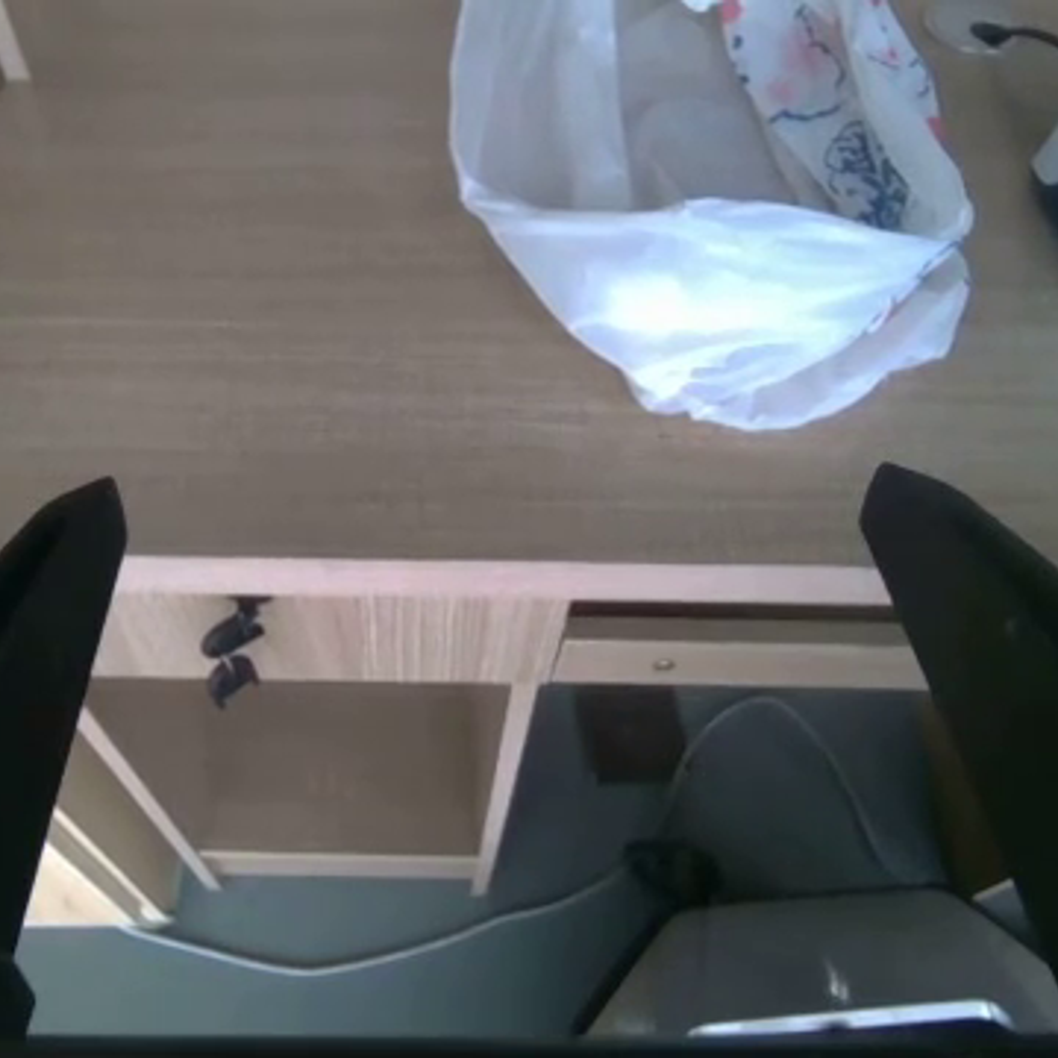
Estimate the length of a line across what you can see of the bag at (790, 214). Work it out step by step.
True size ~ 20.4 cm
Opposite edges: (474, 214), (971, 214)
Size in pixels = 971 - 474 = 497 px
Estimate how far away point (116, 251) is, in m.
0.472
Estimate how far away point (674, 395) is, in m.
0.398
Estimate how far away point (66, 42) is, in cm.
56.9
